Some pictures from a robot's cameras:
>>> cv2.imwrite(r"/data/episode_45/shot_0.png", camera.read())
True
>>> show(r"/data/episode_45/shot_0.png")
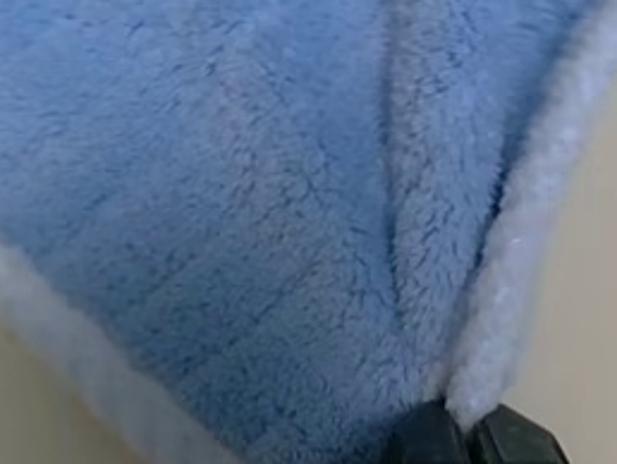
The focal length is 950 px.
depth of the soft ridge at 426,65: 12.2 cm
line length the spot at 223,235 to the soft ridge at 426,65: 3.4 cm
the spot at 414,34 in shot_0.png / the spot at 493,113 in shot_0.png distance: 1.5 cm
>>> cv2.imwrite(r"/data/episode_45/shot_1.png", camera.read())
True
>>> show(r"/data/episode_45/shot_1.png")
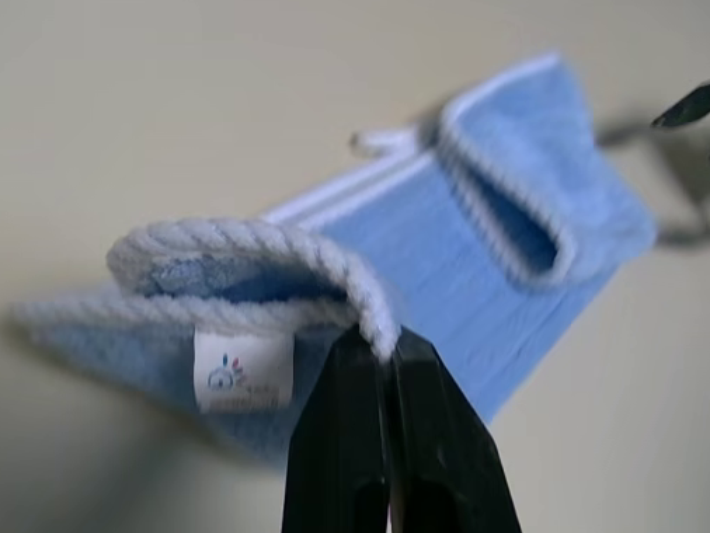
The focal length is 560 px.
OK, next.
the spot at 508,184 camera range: 26.6 cm
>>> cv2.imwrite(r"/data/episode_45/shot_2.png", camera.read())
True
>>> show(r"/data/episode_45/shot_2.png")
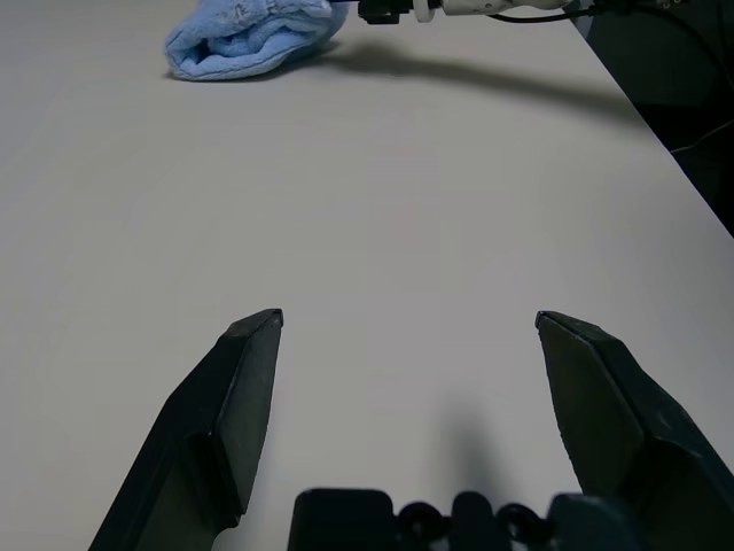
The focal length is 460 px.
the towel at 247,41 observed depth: 39.6 cm
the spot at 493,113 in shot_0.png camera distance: 12.1 cm
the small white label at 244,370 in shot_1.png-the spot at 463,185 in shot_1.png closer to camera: the small white label at 244,370 in shot_1.png
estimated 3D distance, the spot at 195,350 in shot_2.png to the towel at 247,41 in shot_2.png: 31.6 cm
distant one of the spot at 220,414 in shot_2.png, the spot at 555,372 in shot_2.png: the spot at 555,372 in shot_2.png
